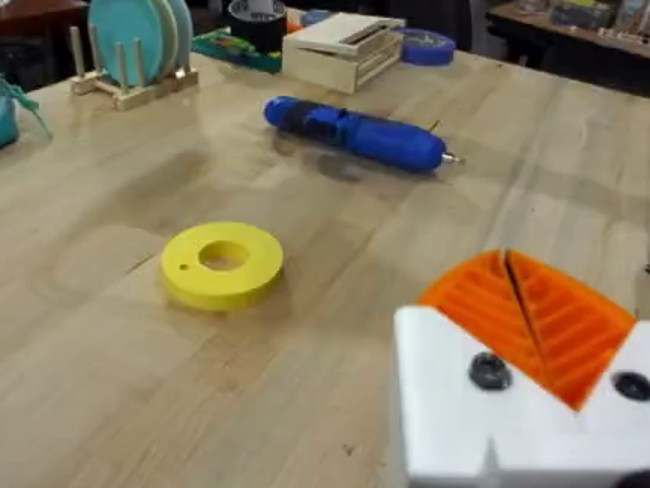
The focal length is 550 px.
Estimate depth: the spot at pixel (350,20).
Approximately 82.8 centimeters.
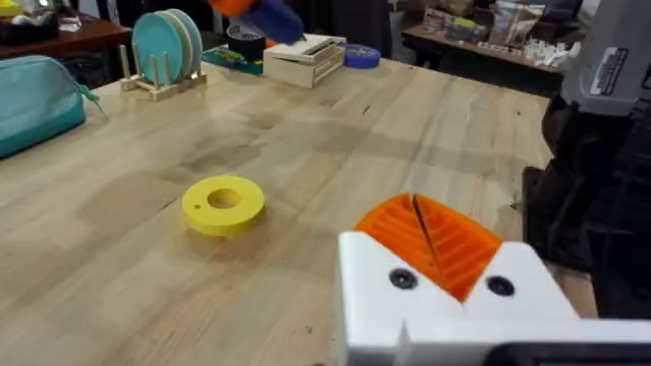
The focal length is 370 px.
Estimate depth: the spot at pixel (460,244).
Approximately 13.5 centimeters.
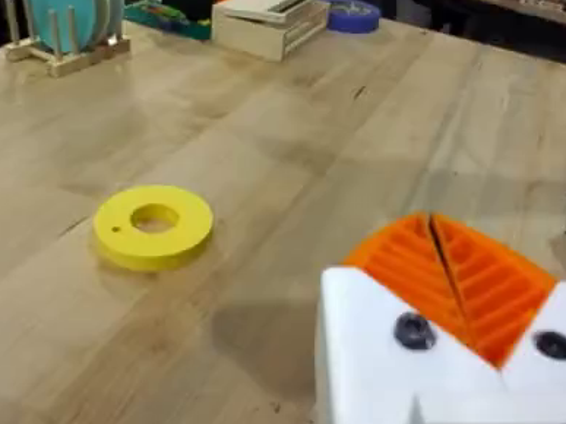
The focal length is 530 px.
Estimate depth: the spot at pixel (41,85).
Approximately 60.8 centimeters.
